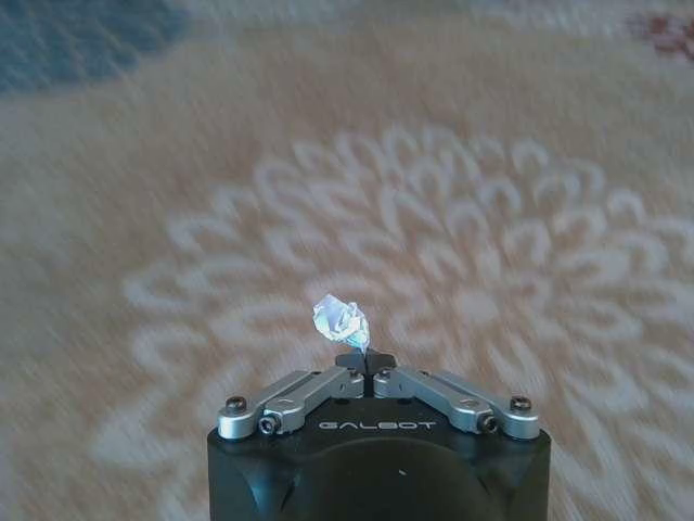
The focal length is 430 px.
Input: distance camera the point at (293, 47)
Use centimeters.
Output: 54.0
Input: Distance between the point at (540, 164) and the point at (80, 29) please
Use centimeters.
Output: 57.2
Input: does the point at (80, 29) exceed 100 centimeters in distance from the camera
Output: No
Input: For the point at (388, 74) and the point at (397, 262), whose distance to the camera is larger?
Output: point at (388, 74)
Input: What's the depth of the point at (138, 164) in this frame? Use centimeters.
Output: 36.5
